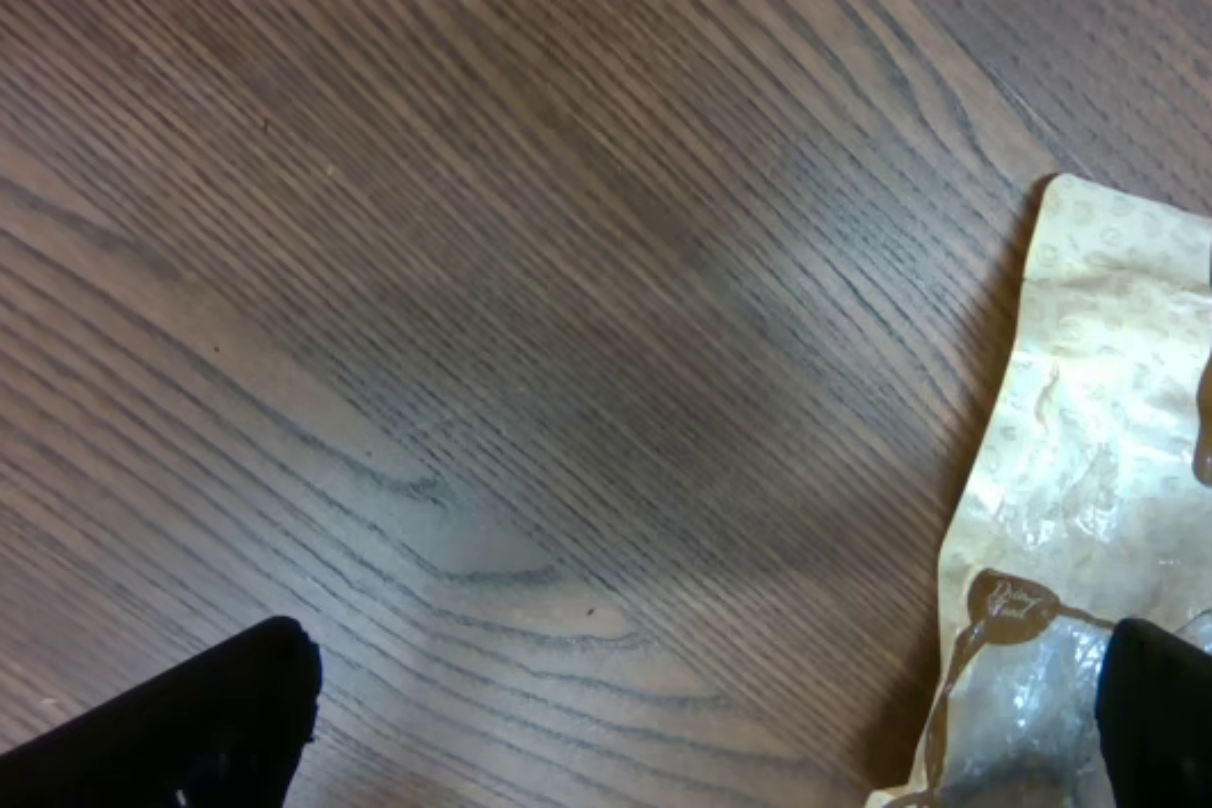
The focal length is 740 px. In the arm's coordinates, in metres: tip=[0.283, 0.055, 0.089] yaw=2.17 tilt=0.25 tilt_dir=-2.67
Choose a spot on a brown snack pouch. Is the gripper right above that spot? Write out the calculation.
Brown snack pouch: at (1192, 496)
Going straight down, the gripper lands at: (682, 447)
Error right in the picture ~ 0.137 m
Error up in the picture ~ -0.012 m
Picture right, in the arm's axes = (cos(yaw), sin(yaw)) = (cos(2.17), sin(2.17)) = (-0.564, 0.826)
Picture up, in the arm's axes = (-sin(yaw), cos(yaw)) = (-0.826, -0.564)
Move = error right * picture right + error up * picture up = 0.137 * (-0.564, 0.826) + (-0.012) * (-0.826, -0.564) = (-0.067, 0.120) m
Goal = tip + move = (0.283, 0.055) + (-0.067, 0.120) = (0.216, 0.175) m
Length of the move = sqrt((-0.067)**2 + 0.120**2) = 0.137 m
Lined up (within 0.02 m)? 0.137 >= 0.02, so no
